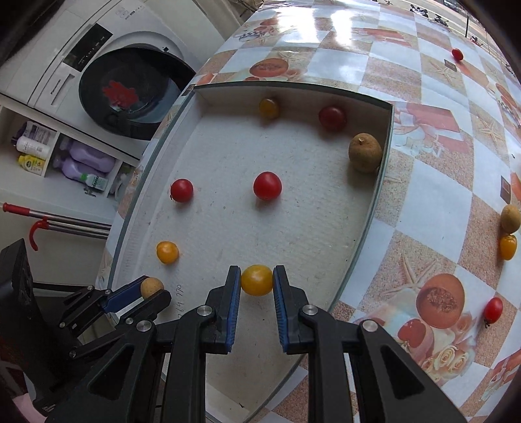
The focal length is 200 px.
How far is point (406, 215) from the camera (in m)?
0.117
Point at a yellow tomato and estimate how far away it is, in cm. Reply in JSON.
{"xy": [257, 278], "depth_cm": 12.2}
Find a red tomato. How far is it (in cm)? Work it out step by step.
Position in the image: (266, 185)
Edge pixels: (257, 176), (277, 196)
Apparent size = sqrt((277 - 257)**2 + (196 - 176)**2) = 28 px
True size ~ 2.1 cm
Distance from the camera = focal length * true size / apparent size = 200 * 2.1 / 28 = 15.0 cm
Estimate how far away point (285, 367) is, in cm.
12.7
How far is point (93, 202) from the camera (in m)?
0.643
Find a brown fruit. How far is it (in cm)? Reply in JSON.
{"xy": [364, 152], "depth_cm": 11.4}
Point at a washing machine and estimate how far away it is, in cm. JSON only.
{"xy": [111, 84], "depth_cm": 37.3}
